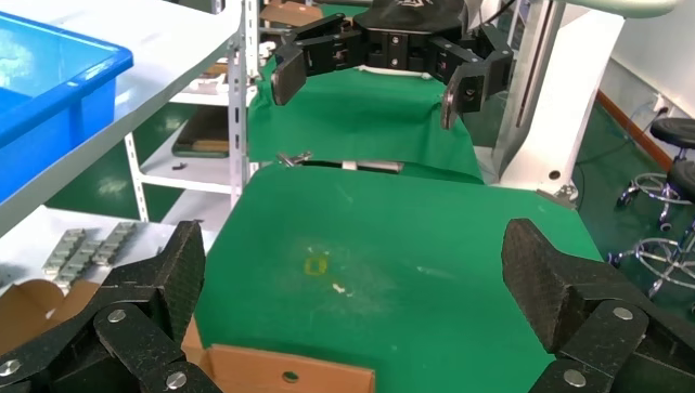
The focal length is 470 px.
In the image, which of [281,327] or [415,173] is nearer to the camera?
[281,327]

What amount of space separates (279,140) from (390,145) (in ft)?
1.089

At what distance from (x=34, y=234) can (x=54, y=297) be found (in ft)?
1.637

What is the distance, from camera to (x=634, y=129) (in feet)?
10.522

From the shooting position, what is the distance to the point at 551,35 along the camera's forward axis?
5.646ft

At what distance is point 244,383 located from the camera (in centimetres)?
51.1

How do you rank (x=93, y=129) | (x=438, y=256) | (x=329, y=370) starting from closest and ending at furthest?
(x=93, y=129)
(x=329, y=370)
(x=438, y=256)

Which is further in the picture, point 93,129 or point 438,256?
point 438,256

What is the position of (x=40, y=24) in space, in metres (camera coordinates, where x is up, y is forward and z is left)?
(0.158, 0.416, 0.282)

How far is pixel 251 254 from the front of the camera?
27.57 inches

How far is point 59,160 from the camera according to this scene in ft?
1.148

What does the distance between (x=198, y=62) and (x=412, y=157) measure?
0.912 m

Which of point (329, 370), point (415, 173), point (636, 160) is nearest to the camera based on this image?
point (329, 370)

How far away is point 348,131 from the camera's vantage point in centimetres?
140.7

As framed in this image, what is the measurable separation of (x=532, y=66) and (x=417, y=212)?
4.118 ft

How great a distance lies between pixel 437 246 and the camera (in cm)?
75.2

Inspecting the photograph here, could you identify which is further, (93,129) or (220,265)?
(220,265)

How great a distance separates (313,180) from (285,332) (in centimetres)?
36.6

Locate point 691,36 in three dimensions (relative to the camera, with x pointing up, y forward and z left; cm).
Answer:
(90.6, 277.2, -193.5)

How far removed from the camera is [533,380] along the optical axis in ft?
1.836

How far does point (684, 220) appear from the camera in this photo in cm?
240.7

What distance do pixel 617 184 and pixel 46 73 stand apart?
2884 millimetres

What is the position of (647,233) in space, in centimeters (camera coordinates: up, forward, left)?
(-17.6, 230.9, -142.2)
